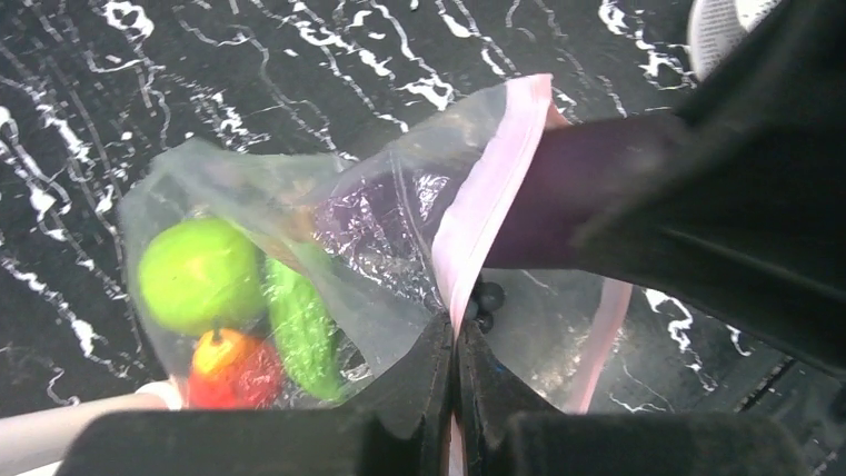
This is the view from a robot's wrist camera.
In the real world, how wide is the green fruit located at <200, 278>? Use mm. Answer in a sentence.

It measures about 75 mm.

what depth is the green fruit located at <200, 278> at
Use mm. Tell me briefly.

Close to 284 mm.

